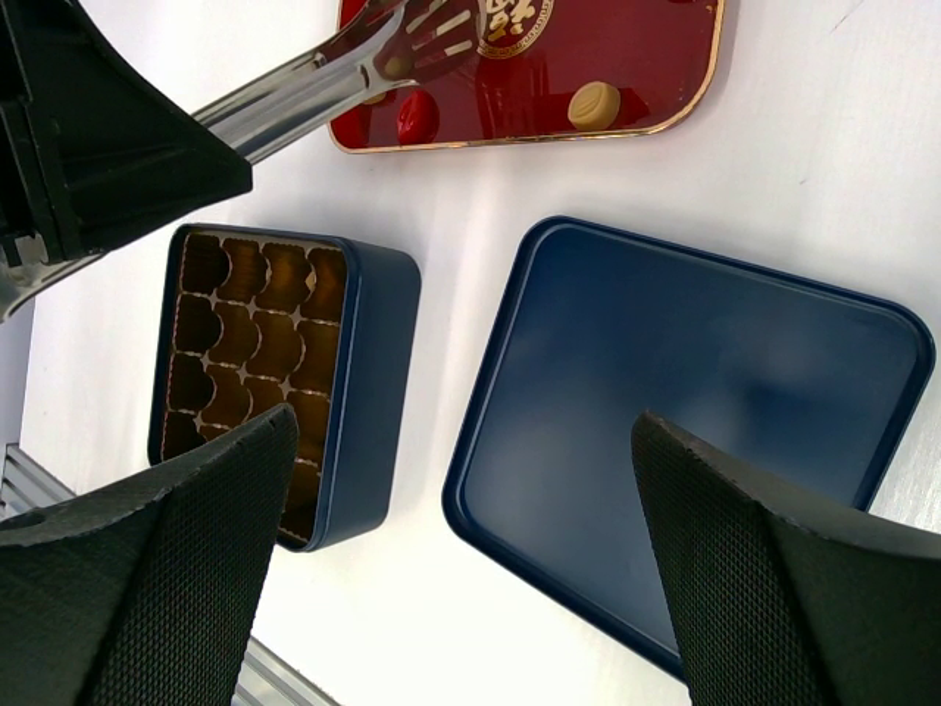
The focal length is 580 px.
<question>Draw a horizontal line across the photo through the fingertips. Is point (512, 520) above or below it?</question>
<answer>Below</answer>
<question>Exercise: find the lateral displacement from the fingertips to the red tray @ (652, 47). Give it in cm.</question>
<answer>Right: 8.9 centimeters</answer>
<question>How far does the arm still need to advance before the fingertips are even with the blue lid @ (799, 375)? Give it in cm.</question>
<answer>6.7 centimeters</answer>
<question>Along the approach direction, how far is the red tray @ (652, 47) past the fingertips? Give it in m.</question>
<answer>0.210 meters</answer>
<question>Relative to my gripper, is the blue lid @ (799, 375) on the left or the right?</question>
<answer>Right</answer>
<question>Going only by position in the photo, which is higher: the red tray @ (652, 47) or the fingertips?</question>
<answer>The red tray @ (652, 47)</answer>
